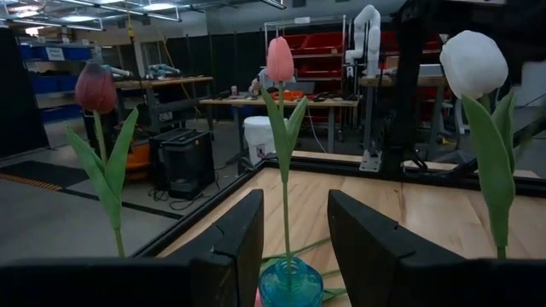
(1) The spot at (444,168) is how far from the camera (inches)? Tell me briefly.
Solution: In this image, the depth of the spot at (444,168) is roughly 30.7 inches.
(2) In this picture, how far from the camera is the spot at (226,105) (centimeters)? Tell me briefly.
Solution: Seen from the camera, the spot at (226,105) lies at a depth of 311.0 centimeters.
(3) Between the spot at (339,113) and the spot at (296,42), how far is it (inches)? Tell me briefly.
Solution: Straight-line distance, the spot at (296,42) to the spot at (339,113): 48.2 inches.
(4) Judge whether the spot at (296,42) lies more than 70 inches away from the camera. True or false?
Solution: true
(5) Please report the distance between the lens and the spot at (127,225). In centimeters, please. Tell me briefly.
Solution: The spot at (127,225) is at a depth of 212.6 centimeters.
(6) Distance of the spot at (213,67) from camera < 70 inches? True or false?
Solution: false
